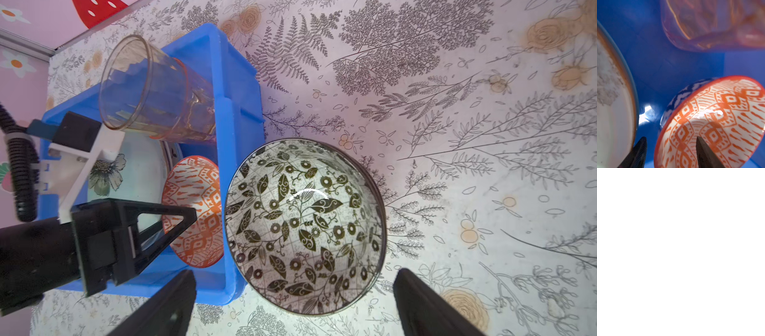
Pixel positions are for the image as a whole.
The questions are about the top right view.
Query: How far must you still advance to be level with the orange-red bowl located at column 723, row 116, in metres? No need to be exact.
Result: The orange-red bowl located at column 723, row 116: 0.04 m.
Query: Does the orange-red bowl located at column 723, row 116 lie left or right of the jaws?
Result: Right, judging by the image.
